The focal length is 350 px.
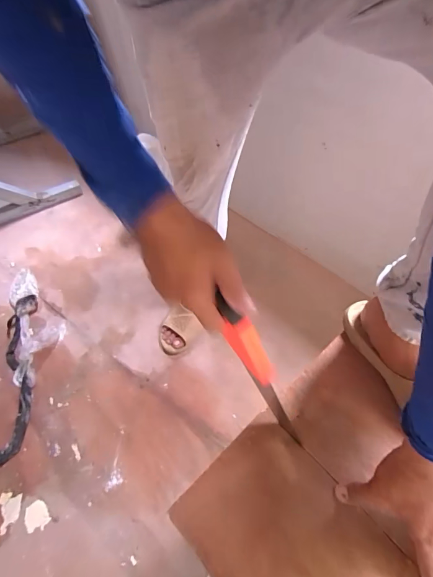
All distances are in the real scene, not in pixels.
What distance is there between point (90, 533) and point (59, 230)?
3.532ft

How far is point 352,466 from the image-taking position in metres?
0.460

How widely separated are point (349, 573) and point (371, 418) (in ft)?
0.580

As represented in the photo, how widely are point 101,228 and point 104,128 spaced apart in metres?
1.180

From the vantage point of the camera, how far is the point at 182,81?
1.580ft

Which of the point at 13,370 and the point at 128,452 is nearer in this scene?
the point at 128,452

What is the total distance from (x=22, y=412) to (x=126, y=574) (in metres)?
0.478

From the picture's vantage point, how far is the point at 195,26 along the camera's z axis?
1.379 ft

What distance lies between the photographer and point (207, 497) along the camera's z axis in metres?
0.443

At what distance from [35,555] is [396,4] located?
1098mm

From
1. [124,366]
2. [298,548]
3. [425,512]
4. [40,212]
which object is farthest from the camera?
[40,212]

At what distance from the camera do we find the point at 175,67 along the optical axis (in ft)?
1.543

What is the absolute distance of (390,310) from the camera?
42.8 centimetres

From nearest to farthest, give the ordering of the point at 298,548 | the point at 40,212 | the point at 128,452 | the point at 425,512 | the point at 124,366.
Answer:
the point at 425,512, the point at 298,548, the point at 128,452, the point at 124,366, the point at 40,212

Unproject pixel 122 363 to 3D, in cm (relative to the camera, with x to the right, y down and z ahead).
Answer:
(-27.5, 21.4, 105.3)

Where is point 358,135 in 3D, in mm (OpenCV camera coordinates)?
(317, -345, 740)

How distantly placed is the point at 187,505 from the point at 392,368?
32.5 cm

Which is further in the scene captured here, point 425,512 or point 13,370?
point 13,370

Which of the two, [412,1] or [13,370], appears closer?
[412,1]

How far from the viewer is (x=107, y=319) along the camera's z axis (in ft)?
3.757

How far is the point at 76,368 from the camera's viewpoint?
1046mm

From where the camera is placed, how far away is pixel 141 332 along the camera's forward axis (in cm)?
110.4

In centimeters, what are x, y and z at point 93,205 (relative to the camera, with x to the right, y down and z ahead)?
(-52.9, -37.0, 149.5)
